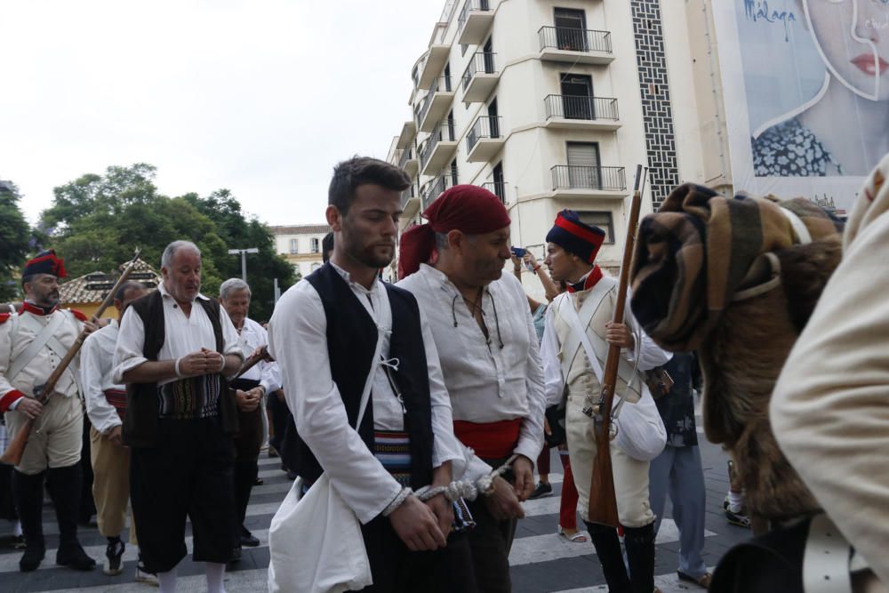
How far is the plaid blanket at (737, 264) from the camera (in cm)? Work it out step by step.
Edge pixels: (650, 337), (826, 209)
True size ≈ 37.0 cm
Apparent size = √((826 - 650)² + (337 - 209)²) = 218 px
Focal length ≈ 670 px
Depth = focal length · true size / apparent size = 670 · 37.0 / 218 = 113.7 cm
